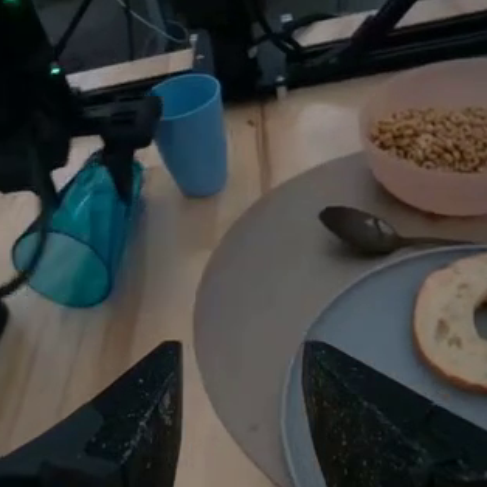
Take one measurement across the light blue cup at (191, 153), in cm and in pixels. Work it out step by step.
True size ≈ 11.6 cm
Endpoints: (186, 75), (194, 196)
Size in pixels = √((194 - 186)² + (196 - 75)²) = 121 px
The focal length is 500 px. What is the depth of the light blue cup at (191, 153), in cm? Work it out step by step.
Distance from the camera = focal length × true size / size in pixels = 500 × 11.6 / 121 = 47.9 cm
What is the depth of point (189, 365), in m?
0.388
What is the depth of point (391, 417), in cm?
7.0
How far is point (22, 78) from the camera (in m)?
0.357
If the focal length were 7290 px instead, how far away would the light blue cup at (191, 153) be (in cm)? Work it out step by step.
Distance from the camera = focal length × true size / size in pixels = 7290 × 11.6 / 121 = 698.9 cm
